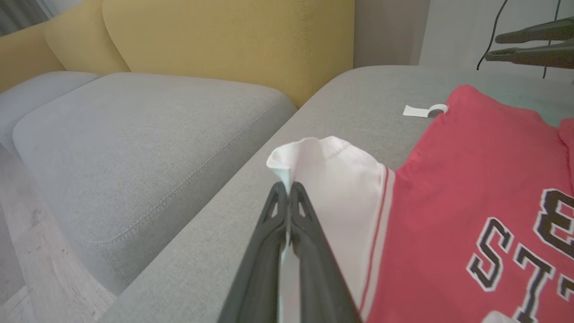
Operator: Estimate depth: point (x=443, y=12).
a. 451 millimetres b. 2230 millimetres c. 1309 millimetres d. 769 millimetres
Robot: d
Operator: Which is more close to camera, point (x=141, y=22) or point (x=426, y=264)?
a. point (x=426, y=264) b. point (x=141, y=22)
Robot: a
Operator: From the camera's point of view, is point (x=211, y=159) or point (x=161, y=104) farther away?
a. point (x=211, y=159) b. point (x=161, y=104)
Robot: b
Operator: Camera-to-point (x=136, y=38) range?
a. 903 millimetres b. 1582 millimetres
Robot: a
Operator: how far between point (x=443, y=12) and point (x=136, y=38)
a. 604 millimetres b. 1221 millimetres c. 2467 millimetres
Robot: b
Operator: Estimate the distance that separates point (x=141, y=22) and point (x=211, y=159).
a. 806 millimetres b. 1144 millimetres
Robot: a
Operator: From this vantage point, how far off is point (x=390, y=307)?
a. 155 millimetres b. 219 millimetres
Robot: a
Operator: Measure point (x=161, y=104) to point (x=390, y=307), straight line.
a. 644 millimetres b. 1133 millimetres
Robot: a
